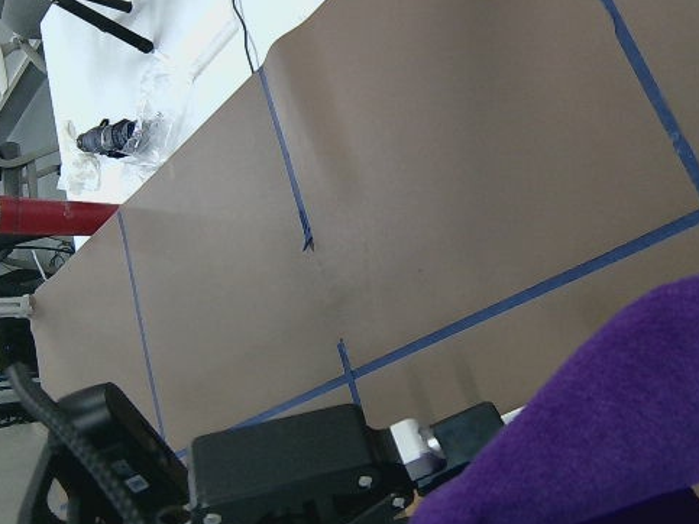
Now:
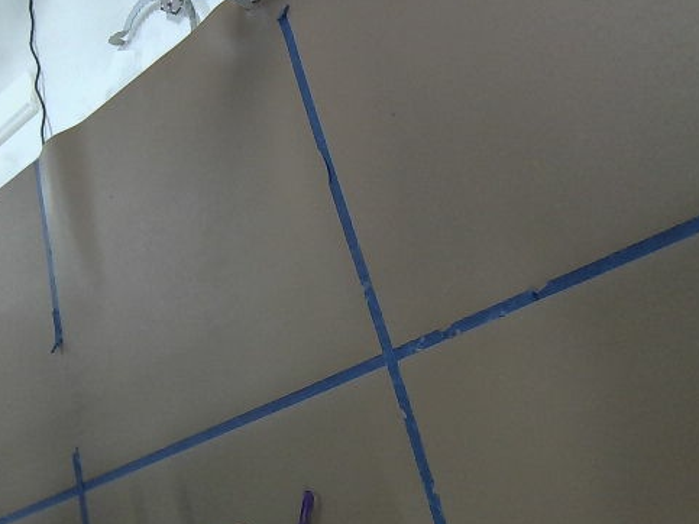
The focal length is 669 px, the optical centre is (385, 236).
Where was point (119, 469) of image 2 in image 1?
[390, 355]
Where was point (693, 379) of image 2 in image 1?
out of view
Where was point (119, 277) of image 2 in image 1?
[367, 168]
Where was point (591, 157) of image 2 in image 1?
out of view
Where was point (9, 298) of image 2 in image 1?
[249, 205]
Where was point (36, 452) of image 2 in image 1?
[298, 346]
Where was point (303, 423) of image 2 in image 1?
[605, 290]
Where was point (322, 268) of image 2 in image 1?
[614, 125]
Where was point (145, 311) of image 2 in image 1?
[401, 199]
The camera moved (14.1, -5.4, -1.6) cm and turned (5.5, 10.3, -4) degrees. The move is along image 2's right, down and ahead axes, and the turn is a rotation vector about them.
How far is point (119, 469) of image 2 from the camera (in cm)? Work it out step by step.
Same point in image 1: (390, 355)
Lens distortion: small
Without the rotation = (390, 355) rotated by (-5.5, -10.3, 4) degrees = (256, 421)
Parallax in x = 256 - 119 = 137 px
Pixels from centre = 256 - 385 = -129 px
Depth = (focal length * move right - pixels from centre * move ahead) / parallax = (669 * 14.1 - (-129) * (-1.6)) / 137 = (9432.9 - 206.4) / 137 = 9226.5 / 137 = 67.3 cm
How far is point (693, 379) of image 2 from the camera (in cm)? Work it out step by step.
Same point in image 1: out of view, so can't triangulate
Depth by eye ≈ 41.2 cm
